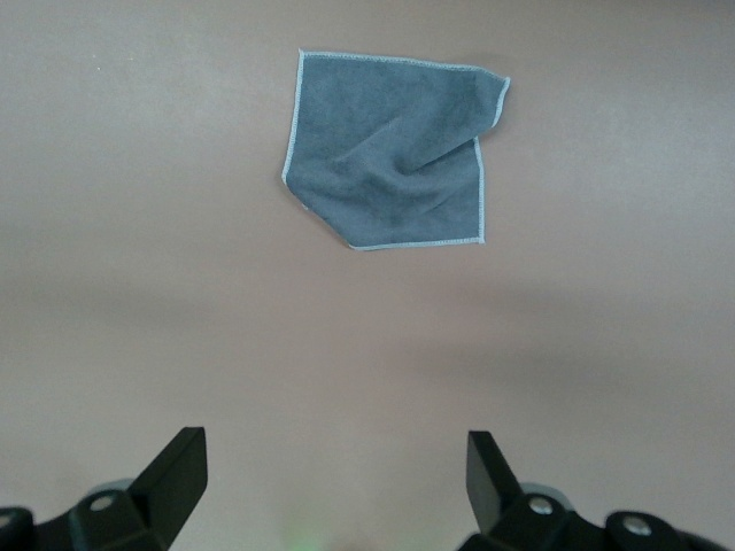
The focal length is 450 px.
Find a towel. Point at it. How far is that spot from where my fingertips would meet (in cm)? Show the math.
Where the fingertips would meet: at (341, 439), depth ~ 16.4 cm
Towel: at (384, 157), depth ~ 51.9 cm
Forward = object depth - fingertip depth = 51.9 - 16.4 = 35.5 cm
Right of the fingertips ~ 2.7 cm
Down from the fingertips ~ -19.9 cm
Distance = sqrt(forward**2 + right**2 + down**2) = sqrt(35.5**2 + 2.7**2 + (-19.9)**2) = 40.8 cm
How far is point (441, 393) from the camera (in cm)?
59.1
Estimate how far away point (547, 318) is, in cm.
56.6
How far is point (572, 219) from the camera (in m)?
0.538
